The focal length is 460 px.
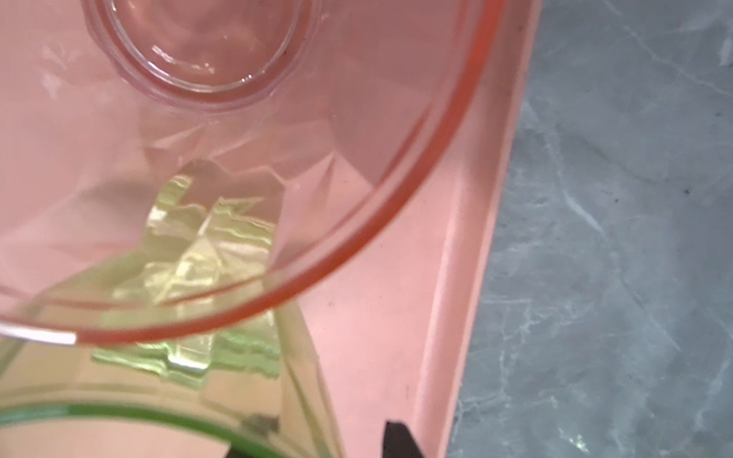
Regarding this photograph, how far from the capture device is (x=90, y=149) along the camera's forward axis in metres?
0.126

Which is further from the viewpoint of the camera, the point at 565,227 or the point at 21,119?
the point at 565,227

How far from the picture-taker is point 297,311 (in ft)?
0.527

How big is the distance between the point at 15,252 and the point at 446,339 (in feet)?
0.484

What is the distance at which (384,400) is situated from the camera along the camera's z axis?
0.602ft

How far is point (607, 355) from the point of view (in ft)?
0.662

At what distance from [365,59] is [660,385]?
0.588ft

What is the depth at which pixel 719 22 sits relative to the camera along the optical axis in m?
0.158

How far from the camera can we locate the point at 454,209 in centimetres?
15.6

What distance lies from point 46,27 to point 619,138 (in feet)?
0.592

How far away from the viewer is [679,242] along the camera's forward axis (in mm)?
188

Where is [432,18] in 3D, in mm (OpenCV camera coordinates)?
(19, -57, 133)

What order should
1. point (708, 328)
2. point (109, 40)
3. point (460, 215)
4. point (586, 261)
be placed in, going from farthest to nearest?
point (708, 328) → point (586, 261) → point (460, 215) → point (109, 40)

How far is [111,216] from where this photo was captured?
13.4 centimetres

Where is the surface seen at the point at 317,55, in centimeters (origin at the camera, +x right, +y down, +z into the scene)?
(-1.4, -4.8, 13.1)

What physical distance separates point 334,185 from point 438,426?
10.0 centimetres

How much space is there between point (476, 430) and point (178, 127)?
162mm

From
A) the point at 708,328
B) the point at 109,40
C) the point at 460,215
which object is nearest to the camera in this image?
the point at 109,40

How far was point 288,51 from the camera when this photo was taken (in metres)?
0.128

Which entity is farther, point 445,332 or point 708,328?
point 708,328

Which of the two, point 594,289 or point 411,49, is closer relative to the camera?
point 411,49

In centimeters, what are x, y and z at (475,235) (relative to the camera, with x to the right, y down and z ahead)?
(3.5, 0.1, 16.0)

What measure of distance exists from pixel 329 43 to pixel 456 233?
7.2cm
